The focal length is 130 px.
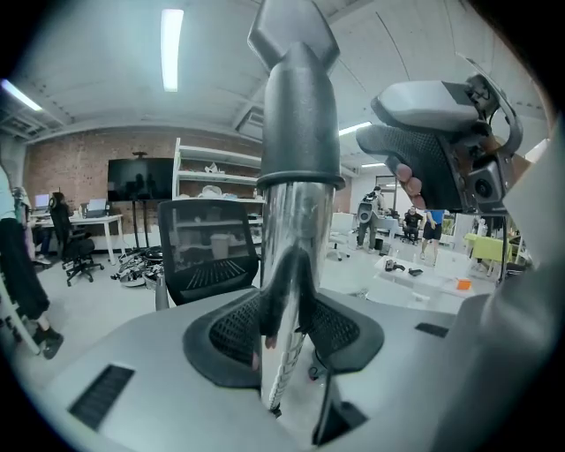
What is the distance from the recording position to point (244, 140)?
305.9 centimetres

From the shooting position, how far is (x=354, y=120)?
2417mm

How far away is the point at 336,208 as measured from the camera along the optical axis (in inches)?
231.24

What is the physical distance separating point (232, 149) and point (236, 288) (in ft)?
10.590

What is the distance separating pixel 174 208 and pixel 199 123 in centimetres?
309.2

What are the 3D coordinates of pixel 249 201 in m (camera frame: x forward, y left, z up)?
(2.676, 0.647, 0.459)

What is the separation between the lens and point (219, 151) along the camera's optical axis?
2.173 m

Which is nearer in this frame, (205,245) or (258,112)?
(205,245)

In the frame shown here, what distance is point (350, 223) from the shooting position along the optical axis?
2.585 m

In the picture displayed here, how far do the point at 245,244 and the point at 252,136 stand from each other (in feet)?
10.827

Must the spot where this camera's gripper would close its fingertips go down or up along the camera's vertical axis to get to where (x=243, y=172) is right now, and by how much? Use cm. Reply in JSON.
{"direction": "up", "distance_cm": 133.3}

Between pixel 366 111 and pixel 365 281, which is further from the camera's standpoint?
pixel 366 111

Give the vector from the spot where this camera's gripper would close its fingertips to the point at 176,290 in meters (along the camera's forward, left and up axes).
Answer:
(0.370, 0.483, -0.250)

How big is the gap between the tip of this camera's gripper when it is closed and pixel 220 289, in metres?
0.725

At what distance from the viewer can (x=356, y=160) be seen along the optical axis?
4.924m

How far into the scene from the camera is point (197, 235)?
617 millimetres

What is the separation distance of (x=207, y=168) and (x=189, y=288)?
246.9cm

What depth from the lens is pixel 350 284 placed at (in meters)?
1.629

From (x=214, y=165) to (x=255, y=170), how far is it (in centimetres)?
118.1

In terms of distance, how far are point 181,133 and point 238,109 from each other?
135.2 centimetres

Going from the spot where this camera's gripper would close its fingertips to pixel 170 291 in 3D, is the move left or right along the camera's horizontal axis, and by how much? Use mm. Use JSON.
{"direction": "left", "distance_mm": 500}

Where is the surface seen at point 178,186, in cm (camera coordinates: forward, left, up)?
(231.5, 209.8, 77.0)

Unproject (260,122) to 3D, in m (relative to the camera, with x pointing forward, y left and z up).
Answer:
(2.453, 0.432, 2.182)

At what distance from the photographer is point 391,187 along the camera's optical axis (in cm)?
545.4

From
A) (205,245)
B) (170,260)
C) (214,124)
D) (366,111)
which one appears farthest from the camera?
(214,124)

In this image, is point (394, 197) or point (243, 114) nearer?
point (243, 114)

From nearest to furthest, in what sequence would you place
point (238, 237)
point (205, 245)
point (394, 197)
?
point (205, 245) → point (238, 237) → point (394, 197)
